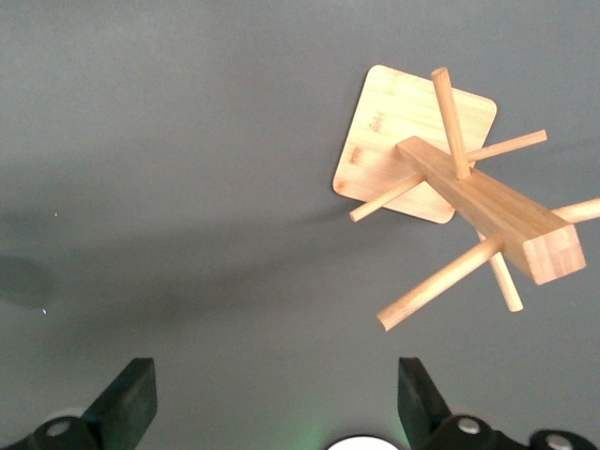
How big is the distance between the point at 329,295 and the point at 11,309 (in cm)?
47.8

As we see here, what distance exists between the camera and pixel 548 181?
0.53 metres

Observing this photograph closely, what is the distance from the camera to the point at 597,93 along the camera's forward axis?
0.49 metres

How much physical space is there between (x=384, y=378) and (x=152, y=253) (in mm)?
391

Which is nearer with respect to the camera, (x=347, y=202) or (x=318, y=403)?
(x=347, y=202)

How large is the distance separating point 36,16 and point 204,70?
0.21m

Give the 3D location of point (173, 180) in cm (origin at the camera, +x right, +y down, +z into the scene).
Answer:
(-16.5, -5.9, 54.1)

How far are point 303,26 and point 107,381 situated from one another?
594 millimetres

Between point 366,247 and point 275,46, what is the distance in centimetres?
27.9

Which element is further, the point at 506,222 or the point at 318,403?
the point at 318,403

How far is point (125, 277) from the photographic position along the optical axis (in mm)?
589

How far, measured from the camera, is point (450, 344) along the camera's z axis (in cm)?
60.6

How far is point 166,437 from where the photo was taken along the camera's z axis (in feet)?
2.23

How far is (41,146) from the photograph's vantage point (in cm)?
53.2

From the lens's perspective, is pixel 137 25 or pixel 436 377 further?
pixel 436 377

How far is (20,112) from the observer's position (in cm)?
51.9

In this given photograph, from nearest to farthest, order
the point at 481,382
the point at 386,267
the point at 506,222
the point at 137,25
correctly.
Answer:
the point at 506,222, the point at 137,25, the point at 386,267, the point at 481,382

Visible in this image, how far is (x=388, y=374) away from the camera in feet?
2.05

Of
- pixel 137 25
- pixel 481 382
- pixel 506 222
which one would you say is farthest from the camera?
pixel 481 382

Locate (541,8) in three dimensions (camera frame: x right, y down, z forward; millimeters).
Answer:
(272, -244, 464)

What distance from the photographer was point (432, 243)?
55.7cm

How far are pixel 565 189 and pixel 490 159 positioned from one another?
0.11m

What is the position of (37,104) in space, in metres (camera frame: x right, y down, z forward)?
(-0.331, -0.153, 0.515)
